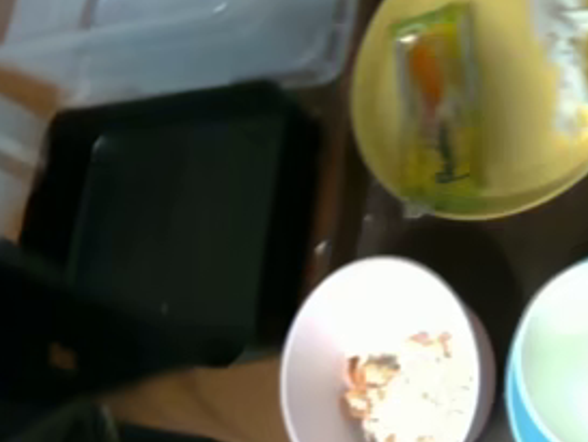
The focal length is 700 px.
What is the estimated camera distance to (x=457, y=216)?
37.1 centimetres

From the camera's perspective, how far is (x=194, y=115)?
54.3 cm

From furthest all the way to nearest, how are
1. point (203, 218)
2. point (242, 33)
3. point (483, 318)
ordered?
1. point (203, 218)
2. point (242, 33)
3. point (483, 318)

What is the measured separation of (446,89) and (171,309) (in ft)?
0.840

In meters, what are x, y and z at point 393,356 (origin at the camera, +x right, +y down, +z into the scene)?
(0.056, 0.076, 0.389)

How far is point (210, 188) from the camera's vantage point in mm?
531

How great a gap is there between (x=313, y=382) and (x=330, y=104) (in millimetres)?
186

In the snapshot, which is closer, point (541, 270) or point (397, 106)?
point (541, 270)

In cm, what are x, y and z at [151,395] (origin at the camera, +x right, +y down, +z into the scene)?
(-9.6, 12.3, 52.4)

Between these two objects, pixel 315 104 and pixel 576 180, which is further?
pixel 315 104

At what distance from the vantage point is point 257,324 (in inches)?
16.95

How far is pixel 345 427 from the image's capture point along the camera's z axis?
0.396 m

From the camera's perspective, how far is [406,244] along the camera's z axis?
41.0 cm

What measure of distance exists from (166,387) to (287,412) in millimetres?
156

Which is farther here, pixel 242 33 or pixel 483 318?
pixel 242 33

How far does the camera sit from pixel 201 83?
1.787ft

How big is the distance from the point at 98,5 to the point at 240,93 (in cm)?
26.8

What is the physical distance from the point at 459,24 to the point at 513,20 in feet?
0.108

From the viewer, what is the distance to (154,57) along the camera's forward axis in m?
0.515

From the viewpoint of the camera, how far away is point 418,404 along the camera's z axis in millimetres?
372

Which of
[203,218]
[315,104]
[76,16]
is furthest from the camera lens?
[76,16]

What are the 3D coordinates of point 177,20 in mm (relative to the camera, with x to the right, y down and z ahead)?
(-67, -120, 436)

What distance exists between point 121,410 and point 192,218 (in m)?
0.147
